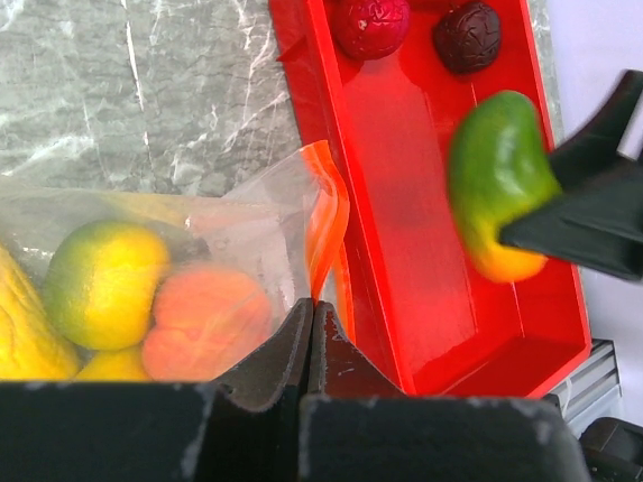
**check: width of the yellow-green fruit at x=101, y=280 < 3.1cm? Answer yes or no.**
no

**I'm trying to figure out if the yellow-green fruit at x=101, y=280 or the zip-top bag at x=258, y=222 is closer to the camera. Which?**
the yellow-green fruit

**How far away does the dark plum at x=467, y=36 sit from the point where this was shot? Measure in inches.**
18in

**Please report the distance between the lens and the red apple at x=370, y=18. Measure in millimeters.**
361mm

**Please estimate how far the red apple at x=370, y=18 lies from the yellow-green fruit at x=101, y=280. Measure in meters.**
0.29m

